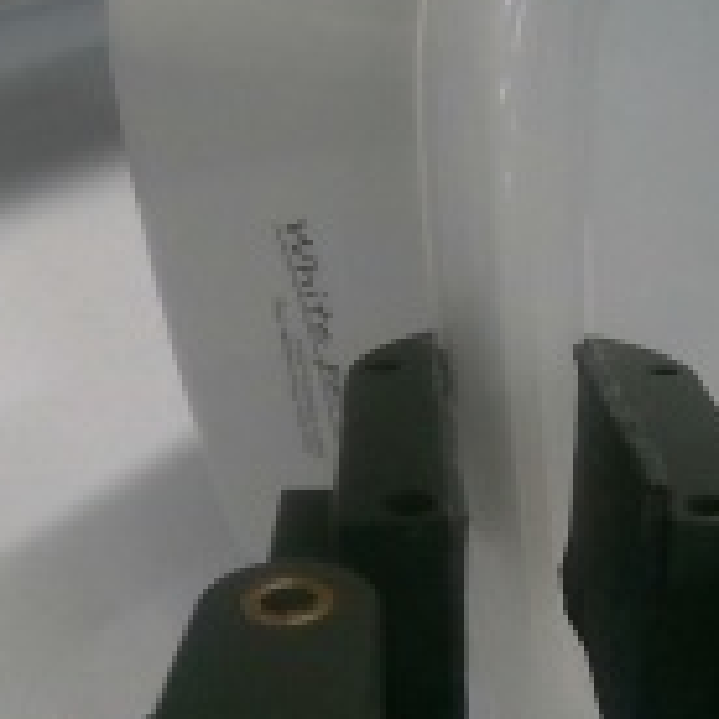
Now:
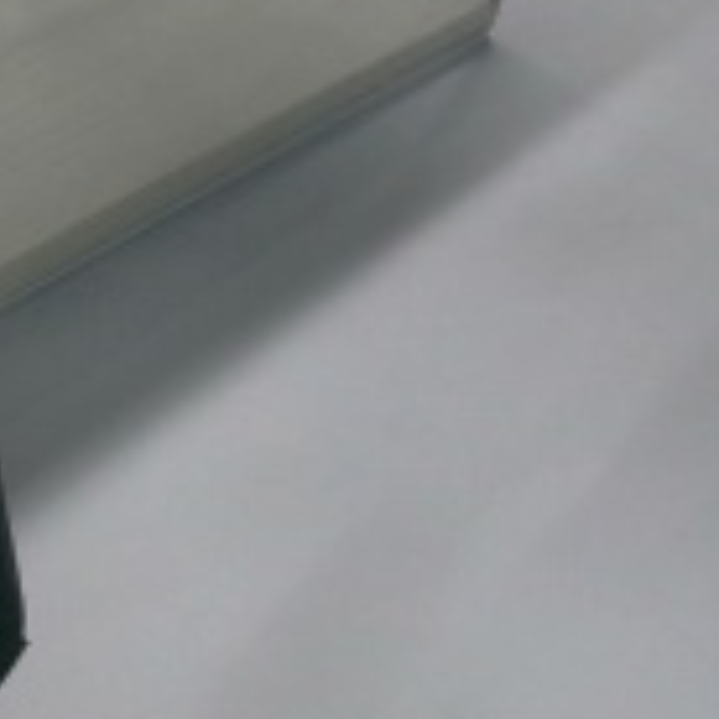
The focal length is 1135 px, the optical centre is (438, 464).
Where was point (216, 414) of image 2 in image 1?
[46, 231]
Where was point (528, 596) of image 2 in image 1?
hidden
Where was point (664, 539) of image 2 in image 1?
hidden
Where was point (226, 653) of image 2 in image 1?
out of view
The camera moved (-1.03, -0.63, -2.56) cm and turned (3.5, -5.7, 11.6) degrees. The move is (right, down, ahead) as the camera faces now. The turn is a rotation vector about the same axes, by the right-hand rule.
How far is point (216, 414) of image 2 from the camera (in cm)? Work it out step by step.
Same point in image 1: (46, 231)
Lens distortion: small
With the camera's turn undone = (46, 231) rotated by (-3.5, 5.7, -11.6) degrees = (141, 377)
Shift in x = 141 − 216 = -75 px
Pixels from centre = 141 − 438 = -297 px
Depth = (focal length × move right − pixels from centre × move ahead) / shift = (1135 × (-1.03) − (-297) × (-2.56)) / (-75) = (-1169.05 − 760.32) / (-75) = -1929.37 / (-75) = 25.7 cm
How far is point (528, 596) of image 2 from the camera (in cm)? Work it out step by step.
Same point in image 1: hidden, so can't triangulate
Depth by eye ≈ 23.4 cm
